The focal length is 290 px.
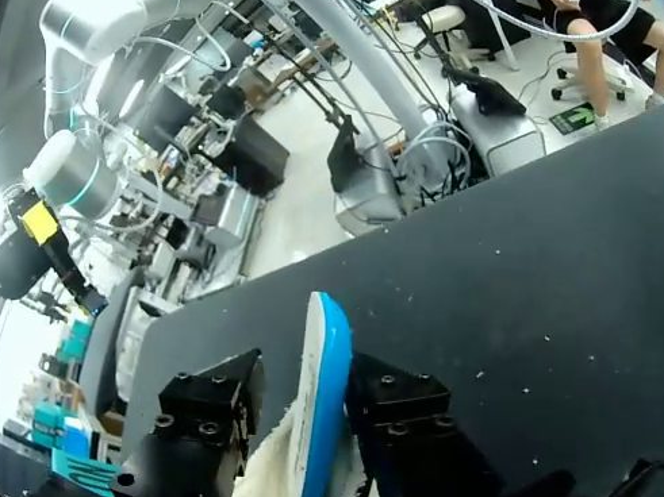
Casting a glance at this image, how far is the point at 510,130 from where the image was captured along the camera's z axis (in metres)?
0.697

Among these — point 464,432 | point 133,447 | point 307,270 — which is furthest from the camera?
point 133,447

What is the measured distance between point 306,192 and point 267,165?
0.463m

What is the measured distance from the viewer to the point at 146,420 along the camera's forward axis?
0.344 meters

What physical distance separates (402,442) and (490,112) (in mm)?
1011

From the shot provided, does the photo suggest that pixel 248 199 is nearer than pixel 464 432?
No

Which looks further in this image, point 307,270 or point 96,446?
point 96,446

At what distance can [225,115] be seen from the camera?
11.815ft

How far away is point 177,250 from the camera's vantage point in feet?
6.973

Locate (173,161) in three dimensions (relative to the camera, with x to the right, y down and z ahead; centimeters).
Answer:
(-128.3, -73.0, 201.4)

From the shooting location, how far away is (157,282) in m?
2.902

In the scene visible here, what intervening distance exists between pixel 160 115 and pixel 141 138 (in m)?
0.270

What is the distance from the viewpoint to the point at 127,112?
382.9 centimetres

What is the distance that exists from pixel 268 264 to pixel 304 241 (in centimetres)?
30.0

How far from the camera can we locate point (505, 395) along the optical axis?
0.405ft

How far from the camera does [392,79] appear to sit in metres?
0.745

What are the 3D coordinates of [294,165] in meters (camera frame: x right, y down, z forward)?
(-0.297, -0.672, 2.227)
